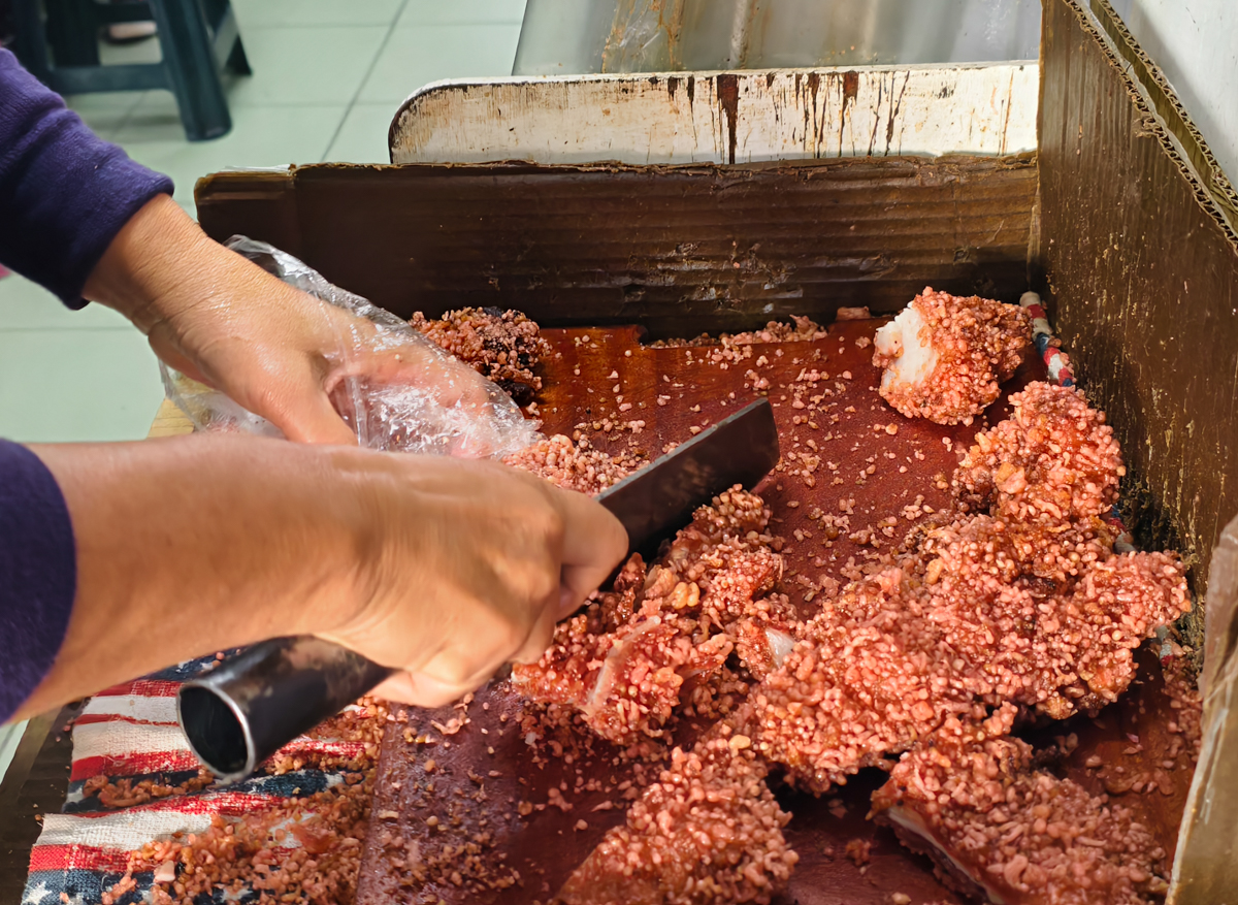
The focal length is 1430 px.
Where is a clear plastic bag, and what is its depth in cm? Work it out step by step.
Location: (365, 395)
Edge pixels: (161, 365), (536, 432)
Size in pixels = sqrt((536 - 161)**2 + (432 - 365)**2) = 381 px
True size ~ 21.2 cm
Distance = focal length * true size / size in pixels = 1430 * 21.2 / 381 = 79.6 cm
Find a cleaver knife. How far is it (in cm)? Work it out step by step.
Location: (339, 676)
Edge pixels: (191, 741), (775, 433)
Size in pixels = sqrt((775 - 191)**2 + (741 - 433)**2) = 660 px
True size ~ 24.3 cm
Distance = focal length * true size / size in pixels = 1430 * 24.3 / 660 = 52.6 cm
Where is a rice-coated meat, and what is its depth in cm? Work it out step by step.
Location: (952, 654)
Edge pixels: (751, 717), (1182, 587)
Size in pixels = sqrt((1182 - 751)**2 + (717 - 587)**2) = 450 px
True size ~ 19.3 cm
Distance = focal length * true size / size in pixels = 1430 * 19.3 / 450 = 61.3 cm
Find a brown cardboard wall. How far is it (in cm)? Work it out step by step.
Location: (643, 235)
Edge pixels: (203, 223), (1027, 241)
Size in pixels = sqrt((1027 - 203)**2 + (241 - 223)**2) = 824 px
True size ~ 48.7 cm
Distance = focal length * true size / size in pixels = 1430 * 48.7 / 824 = 84.5 cm
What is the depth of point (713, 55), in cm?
91.9
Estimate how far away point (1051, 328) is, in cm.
81.8
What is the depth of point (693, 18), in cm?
90.4
